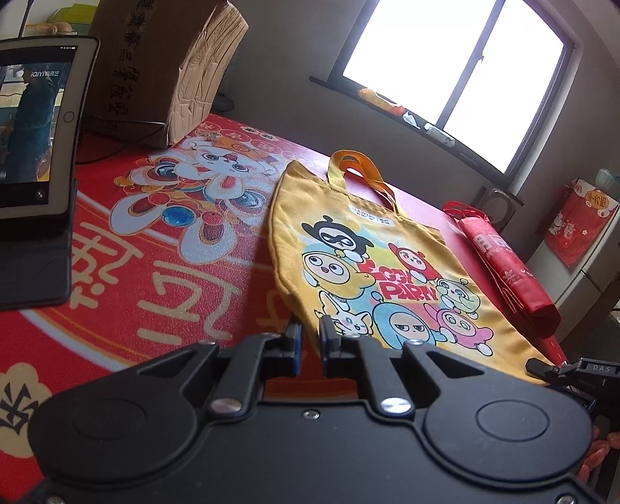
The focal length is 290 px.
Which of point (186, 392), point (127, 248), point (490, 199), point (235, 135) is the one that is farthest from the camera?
point (490, 199)

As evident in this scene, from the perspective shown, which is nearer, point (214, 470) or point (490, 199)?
point (214, 470)

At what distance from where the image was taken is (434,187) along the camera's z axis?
159.7 cm

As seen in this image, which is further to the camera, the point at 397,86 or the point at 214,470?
the point at 397,86

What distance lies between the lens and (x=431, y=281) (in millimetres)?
351

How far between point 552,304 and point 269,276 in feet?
1.524

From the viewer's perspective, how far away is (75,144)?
173 millimetres

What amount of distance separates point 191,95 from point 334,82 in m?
1.140

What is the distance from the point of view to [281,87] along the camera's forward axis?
1.287 m

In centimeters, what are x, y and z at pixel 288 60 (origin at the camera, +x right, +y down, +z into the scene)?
(-10.6, -95.9, 121.4)

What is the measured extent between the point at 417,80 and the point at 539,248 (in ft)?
4.698

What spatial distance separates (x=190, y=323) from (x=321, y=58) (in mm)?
1462

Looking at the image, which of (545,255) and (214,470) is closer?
(214,470)

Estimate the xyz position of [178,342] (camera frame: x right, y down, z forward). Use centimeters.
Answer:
(-8.5, 5.8, 16.8)

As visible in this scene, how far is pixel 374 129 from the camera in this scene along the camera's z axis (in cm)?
142.2

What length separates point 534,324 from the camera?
0.382m

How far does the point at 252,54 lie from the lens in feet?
3.867

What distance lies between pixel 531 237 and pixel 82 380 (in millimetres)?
2410

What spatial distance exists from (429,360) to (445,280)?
1.073 feet

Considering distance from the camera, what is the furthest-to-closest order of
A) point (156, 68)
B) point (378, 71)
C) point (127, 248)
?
point (378, 71) → point (156, 68) → point (127, 248)

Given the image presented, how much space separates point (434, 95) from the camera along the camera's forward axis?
1.420 metres

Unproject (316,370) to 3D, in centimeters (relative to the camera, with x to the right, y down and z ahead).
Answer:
(0.4, 8.0, 18.5)

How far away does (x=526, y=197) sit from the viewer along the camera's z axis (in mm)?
1585
